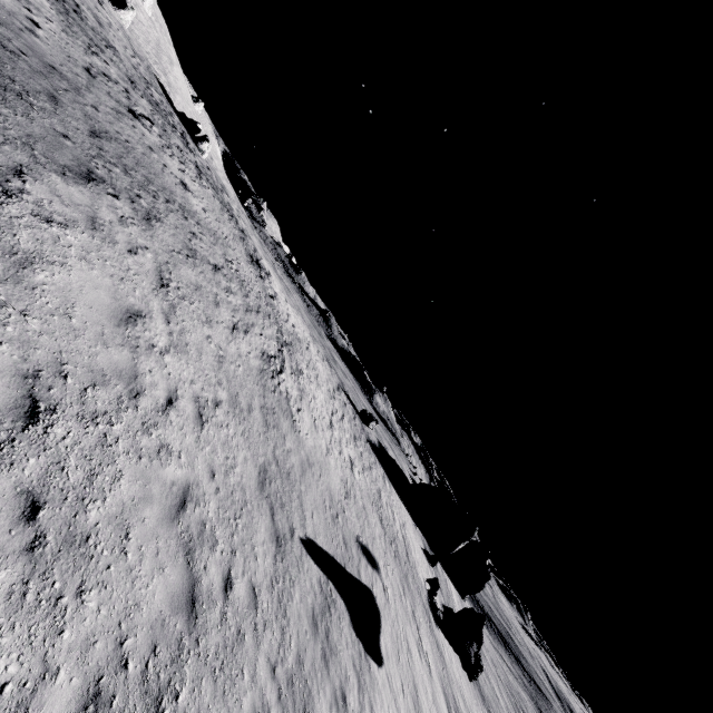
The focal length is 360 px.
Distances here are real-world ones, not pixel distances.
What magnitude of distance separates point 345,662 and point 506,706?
4832 cm

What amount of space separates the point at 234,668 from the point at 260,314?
1415 centimetres

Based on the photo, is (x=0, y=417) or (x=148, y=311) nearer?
(x=0, y=417)

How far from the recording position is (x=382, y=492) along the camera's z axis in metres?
29.3

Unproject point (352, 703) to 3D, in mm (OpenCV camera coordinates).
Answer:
(-106, 9438, 9695)

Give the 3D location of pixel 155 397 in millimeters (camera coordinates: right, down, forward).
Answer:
(-4290, 867, 7605)

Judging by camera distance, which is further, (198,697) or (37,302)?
(37,302)

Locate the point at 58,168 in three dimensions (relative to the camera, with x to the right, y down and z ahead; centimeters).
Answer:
(-665, -419, 796)

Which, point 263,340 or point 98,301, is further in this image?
point 263,340

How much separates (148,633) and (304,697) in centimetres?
487

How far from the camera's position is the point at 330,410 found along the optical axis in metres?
24.5

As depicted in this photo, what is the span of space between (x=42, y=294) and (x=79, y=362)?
51.3 inches

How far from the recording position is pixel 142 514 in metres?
5.92

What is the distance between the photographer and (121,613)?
487 centimetres

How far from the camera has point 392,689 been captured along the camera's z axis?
13.0 meters

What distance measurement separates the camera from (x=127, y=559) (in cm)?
530

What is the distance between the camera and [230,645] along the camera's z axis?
647 centimetres

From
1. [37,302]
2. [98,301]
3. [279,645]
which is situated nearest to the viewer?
[37,302]

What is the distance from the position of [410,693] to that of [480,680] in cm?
3142

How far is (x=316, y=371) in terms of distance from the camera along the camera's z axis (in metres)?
26.8

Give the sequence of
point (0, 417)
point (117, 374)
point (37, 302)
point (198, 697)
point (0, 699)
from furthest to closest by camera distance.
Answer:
1. point (117, 374)
2. point (37, 302)
3. point (198, 697)
4. point (0, 417)
5. point (0, 699)

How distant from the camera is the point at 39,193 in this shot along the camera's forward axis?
23.1ft

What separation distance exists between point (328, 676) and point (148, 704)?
20.2 feet
